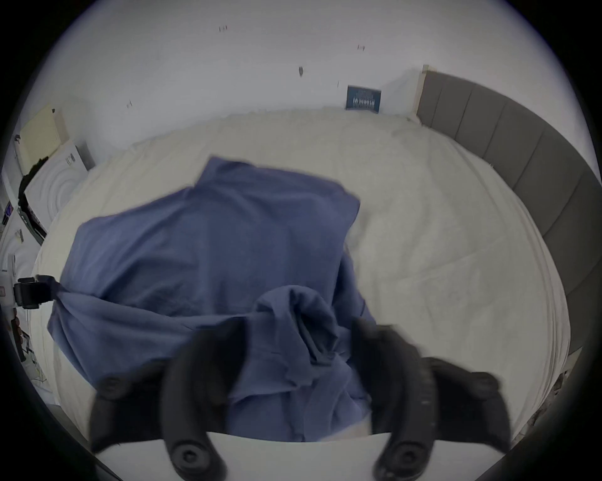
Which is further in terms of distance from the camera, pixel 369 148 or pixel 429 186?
pixel 369 148

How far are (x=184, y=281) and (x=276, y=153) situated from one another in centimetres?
27.4

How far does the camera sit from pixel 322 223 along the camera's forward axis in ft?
0.628

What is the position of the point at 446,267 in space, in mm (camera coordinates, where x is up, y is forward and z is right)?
(-33, 171, 180)

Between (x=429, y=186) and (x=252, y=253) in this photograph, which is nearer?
(x=252, y=253)

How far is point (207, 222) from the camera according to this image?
20.5 centimetres

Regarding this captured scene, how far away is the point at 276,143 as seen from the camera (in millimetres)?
348

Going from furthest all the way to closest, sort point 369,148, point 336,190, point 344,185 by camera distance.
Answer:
point 369,148
point 344,185
point 336,190

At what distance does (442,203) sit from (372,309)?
22.5cm

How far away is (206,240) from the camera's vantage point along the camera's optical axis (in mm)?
190

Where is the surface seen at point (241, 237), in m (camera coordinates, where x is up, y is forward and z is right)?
(0.004, 0.191, -0.066)

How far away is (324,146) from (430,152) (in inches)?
11.68

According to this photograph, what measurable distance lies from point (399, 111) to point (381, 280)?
1.016 metres

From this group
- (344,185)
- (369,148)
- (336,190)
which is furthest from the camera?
(369,148)

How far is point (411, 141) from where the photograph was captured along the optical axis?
0.389m

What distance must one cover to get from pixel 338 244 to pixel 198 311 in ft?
0.501

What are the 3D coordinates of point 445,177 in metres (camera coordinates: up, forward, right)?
(0.135, 0.280, 0.304)

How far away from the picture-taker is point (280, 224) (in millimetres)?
196

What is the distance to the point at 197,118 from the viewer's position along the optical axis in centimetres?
67.7

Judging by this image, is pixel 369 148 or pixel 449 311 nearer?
pixel 449 311

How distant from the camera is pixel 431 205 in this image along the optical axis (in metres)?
0.230

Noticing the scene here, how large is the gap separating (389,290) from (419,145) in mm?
451

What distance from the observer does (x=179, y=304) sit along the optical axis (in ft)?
0.476
